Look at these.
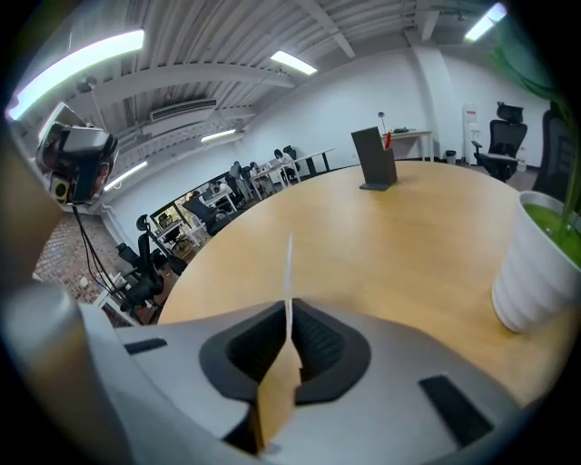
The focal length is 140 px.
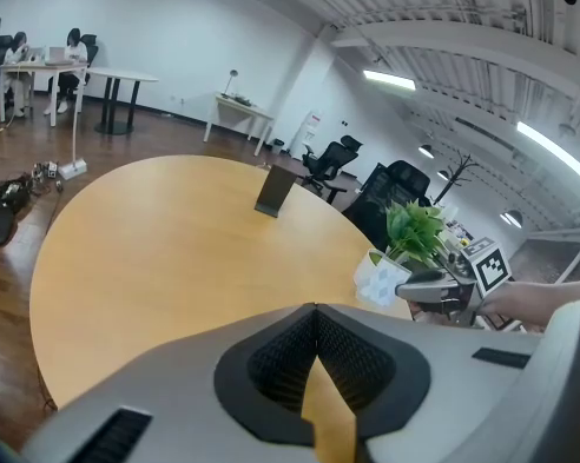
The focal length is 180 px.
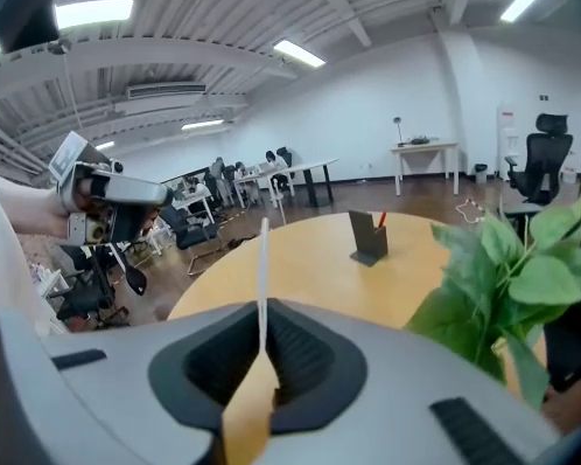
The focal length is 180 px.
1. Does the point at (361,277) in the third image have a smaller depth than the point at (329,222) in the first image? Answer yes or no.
no
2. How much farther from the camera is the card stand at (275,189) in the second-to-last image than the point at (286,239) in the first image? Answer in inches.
9.9 inches
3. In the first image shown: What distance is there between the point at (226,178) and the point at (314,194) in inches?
147.3 inches
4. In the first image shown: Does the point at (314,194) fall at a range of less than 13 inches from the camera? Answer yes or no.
no
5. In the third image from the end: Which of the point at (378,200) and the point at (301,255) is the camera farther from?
the point at (378,200)
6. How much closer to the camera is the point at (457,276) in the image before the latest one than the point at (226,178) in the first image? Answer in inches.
127.4 inches
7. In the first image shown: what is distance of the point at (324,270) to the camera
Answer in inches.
7.4 inches
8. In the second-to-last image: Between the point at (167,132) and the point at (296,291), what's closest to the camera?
the point at (296,291)
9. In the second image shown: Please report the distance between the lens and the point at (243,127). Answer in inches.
134.2 inches
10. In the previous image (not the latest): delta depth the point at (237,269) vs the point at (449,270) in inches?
5.8 inches
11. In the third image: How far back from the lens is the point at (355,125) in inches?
126.0 inches
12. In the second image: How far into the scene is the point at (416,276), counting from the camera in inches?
10.9 inches
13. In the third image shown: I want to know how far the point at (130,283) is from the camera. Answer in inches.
51.9 inches
